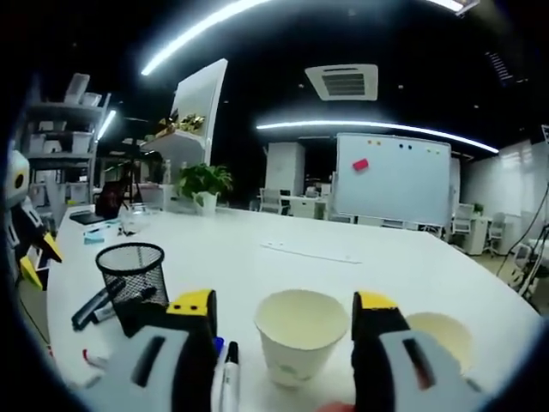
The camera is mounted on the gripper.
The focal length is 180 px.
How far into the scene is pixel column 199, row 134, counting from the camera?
122.7 centimeters.
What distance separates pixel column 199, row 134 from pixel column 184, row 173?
47.7 centimeters.
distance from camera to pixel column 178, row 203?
105.0 centimeters.
